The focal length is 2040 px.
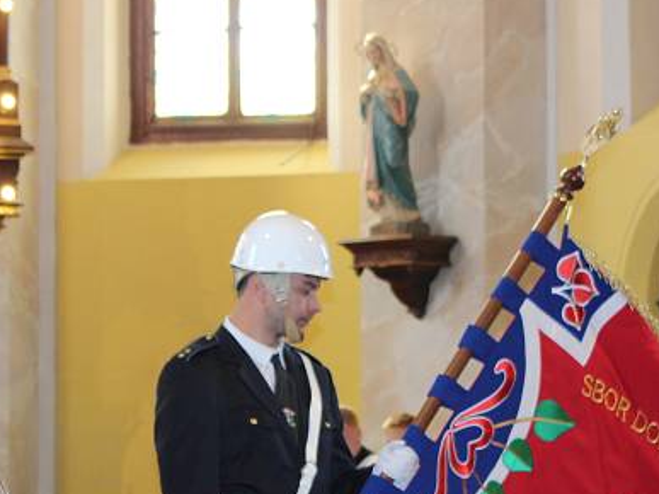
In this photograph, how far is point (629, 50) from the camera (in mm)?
12610

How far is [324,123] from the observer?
50.8ft

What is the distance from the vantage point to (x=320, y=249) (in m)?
5.35

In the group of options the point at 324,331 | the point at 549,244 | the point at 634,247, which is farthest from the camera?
the point at 324,331

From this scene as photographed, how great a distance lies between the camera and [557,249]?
5718mm

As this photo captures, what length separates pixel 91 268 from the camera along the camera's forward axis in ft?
50.6

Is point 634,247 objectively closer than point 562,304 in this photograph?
No

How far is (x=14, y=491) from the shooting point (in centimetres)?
1508

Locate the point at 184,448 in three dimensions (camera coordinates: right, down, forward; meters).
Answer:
(-0.36, 0.50, 5.09)

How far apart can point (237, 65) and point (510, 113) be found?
10.1 feet

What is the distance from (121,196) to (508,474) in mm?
10055

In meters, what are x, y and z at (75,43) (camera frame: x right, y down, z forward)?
(-1.93, -1.54, 15.57)

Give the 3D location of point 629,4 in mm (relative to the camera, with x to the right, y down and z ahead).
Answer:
(1847, -1495, 12634)

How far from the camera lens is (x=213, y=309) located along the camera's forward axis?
49.9 ft

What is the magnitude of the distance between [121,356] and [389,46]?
3.33m

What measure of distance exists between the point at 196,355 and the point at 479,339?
2.63 feet

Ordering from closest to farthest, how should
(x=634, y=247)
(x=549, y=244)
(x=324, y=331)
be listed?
(x=549, y=244) → (x=634, y=247) → (x=324, y=331)

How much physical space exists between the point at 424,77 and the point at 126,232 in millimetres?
2834

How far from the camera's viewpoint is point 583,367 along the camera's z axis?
5685mm

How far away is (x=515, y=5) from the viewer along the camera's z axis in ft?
44.4

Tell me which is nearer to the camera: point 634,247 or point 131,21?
point 634,247

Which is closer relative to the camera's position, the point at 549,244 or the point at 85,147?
the point at 549,244

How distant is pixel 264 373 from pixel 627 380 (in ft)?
3.53
